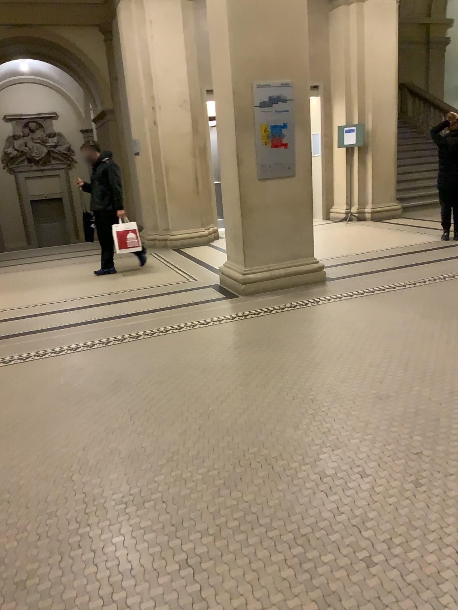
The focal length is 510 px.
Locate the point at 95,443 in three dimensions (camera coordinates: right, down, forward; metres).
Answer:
(-0.70, 0.76, 2.66)

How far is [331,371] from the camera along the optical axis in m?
3.28

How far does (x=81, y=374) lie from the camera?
11.8ft

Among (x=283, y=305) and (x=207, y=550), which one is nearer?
(x=207, y=550)

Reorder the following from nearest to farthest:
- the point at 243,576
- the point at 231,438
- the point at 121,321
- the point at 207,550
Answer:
the point at 243,576, the point at 207,550, the point at 231,438, the point at 121,321

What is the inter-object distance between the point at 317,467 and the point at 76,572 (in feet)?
3.59

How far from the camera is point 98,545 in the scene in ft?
6.33

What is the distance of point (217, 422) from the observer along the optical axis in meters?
2.78

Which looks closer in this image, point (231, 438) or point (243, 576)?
point (243, 576)

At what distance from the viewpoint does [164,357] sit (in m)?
3.78

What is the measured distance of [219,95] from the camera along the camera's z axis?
192 inches

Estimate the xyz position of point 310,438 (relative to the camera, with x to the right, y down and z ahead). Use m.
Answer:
(0.41, 0.71, 2.54)

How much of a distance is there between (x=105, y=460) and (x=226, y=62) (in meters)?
3.87

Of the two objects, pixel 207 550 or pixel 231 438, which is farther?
pixel 231 438

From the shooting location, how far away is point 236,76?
4.89 m

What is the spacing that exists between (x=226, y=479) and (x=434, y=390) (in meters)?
1.37

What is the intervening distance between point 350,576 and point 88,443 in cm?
151

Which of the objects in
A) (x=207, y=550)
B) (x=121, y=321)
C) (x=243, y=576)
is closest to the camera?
(x=243, y=576)

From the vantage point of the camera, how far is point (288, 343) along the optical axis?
3.83 meters

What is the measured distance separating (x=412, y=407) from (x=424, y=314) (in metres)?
1.63

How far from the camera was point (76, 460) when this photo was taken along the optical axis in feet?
8.26

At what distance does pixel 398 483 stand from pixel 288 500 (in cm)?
48

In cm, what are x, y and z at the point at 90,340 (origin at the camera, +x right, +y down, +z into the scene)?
(-116, 36, 426)
